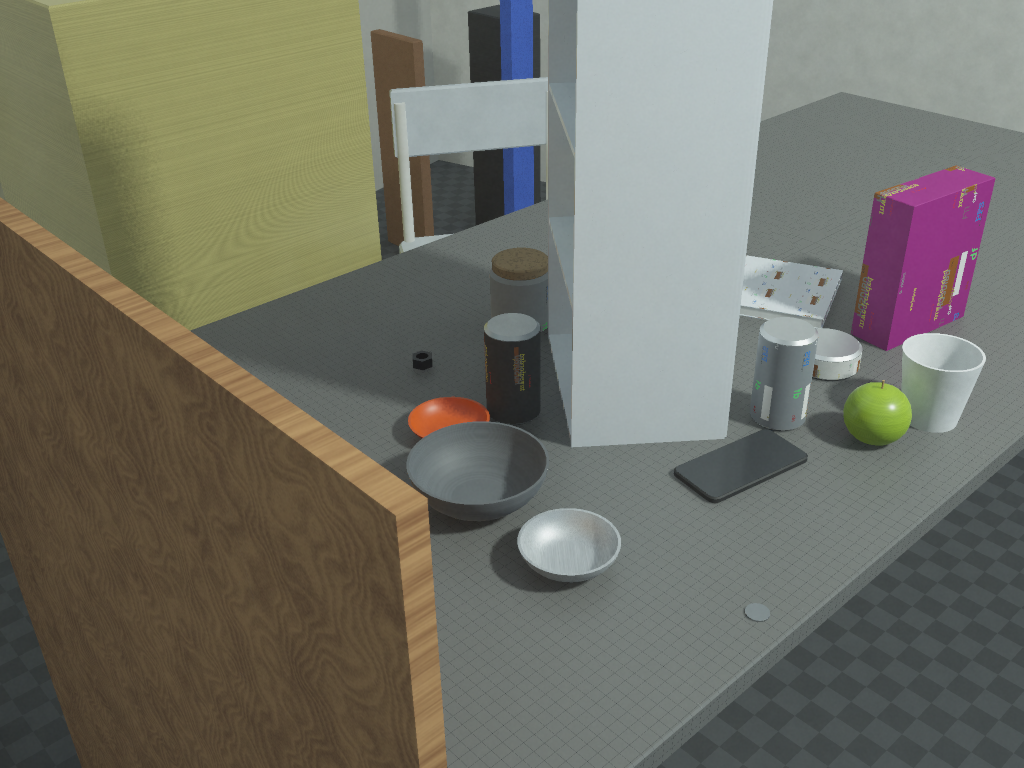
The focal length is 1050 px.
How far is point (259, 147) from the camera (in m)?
2.33
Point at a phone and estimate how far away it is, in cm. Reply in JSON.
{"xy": [740, 465], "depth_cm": 117.4}
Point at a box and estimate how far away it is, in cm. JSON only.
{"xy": [920, 255], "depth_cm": 135.1}
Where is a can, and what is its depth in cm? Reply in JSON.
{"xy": [783, 373], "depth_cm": 120.1}
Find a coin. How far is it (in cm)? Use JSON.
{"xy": [757, 612], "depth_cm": 98.5}
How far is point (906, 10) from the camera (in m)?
3.32
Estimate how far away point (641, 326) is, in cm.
114.8
